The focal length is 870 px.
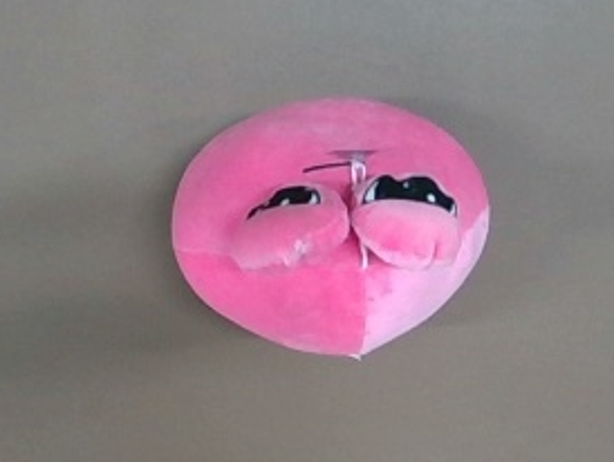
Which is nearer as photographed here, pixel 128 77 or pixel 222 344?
pixel 128 77

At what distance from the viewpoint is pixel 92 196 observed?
1.967 feet

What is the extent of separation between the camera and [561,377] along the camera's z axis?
625 mm

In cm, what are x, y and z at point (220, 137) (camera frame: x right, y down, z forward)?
(-5.2, -5.7, 52.4)

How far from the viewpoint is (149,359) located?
62.4 cm

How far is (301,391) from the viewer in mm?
628

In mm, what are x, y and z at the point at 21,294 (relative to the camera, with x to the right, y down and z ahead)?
(-201, 44, 614)

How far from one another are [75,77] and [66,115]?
0.088 ft

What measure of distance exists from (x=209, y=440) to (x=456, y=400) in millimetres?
180

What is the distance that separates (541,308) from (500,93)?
155 mm

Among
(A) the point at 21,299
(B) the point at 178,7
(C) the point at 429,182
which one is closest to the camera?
(C) the point at 429,182

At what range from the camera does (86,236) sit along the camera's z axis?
0.60 meters

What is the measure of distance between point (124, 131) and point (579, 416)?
0.38m

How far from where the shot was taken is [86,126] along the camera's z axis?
1.934 ft

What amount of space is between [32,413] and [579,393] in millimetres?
393

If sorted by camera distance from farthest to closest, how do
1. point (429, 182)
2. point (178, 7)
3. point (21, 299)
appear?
point (21, 299)
point (178, 7)
point (429, 182)

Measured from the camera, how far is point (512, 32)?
0.57 metres

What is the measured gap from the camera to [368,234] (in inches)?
16.58

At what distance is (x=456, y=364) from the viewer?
0.62 meters

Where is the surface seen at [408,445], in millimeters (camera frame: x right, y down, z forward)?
(73, 154, 636)

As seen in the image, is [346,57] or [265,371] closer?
[346,57]

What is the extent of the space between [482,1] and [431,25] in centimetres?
3.8
